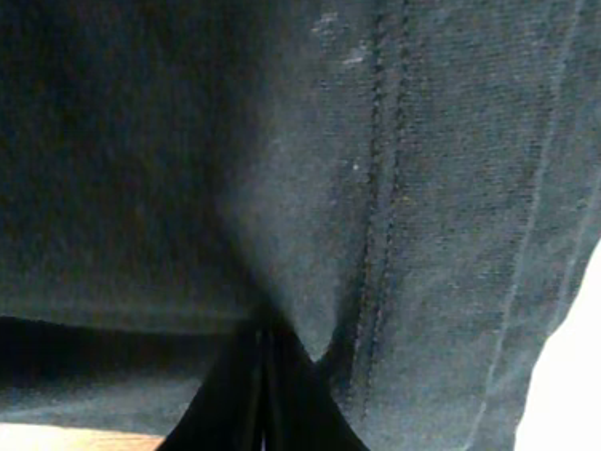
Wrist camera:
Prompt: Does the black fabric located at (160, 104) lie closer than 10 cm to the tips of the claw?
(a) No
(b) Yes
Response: (b) Yes

